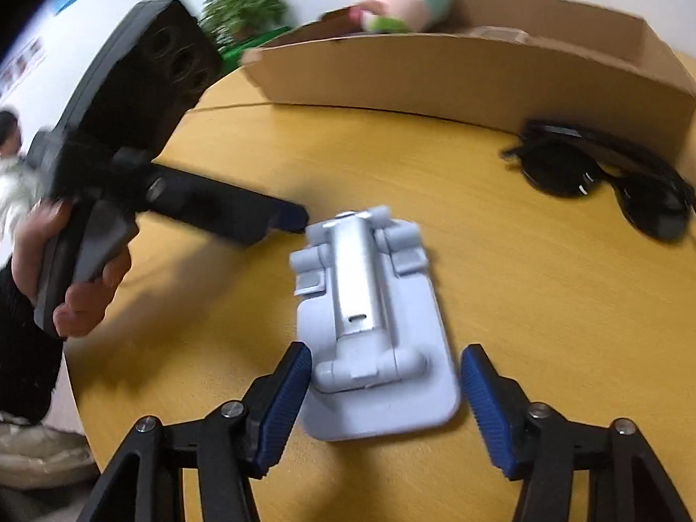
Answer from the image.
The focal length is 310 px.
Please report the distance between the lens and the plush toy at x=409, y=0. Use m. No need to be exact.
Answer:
0.31 metres.
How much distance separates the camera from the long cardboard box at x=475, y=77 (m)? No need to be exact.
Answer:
The camera is 0.18 metres from the long cardboard box at x=475, y=77.
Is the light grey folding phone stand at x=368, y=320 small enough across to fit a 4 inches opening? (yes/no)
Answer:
Yes.
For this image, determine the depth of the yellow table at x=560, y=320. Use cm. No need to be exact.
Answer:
Roughly 12 centimetres from the viewpoint.
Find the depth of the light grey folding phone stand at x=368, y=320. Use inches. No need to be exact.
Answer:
About 5 inches.
